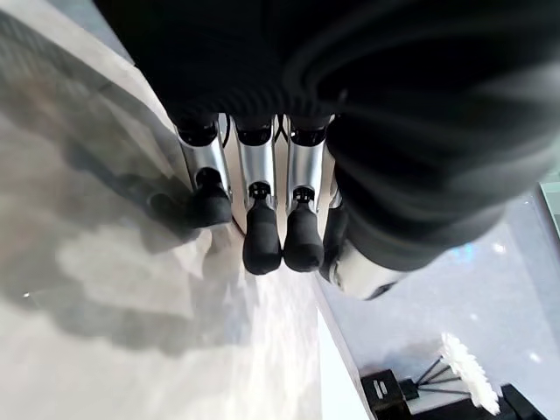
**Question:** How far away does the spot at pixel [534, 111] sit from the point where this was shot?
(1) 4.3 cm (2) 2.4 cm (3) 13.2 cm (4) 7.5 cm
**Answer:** 1

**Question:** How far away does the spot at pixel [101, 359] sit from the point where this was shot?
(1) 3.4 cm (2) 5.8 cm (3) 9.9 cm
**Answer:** 2

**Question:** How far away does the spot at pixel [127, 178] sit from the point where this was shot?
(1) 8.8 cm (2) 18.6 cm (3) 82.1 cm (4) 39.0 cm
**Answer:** 1

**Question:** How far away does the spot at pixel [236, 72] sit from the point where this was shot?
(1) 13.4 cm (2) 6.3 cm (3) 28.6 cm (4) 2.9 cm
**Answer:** 2

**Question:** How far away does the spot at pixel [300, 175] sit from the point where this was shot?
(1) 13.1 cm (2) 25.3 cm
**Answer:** 1

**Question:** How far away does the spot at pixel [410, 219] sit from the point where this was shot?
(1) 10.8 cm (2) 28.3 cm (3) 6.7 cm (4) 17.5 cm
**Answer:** 3

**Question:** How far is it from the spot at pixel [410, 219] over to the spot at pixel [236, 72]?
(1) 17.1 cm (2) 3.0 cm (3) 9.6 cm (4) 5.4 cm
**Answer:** 4

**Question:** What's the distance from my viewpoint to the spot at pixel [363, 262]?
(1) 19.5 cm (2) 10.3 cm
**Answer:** 2

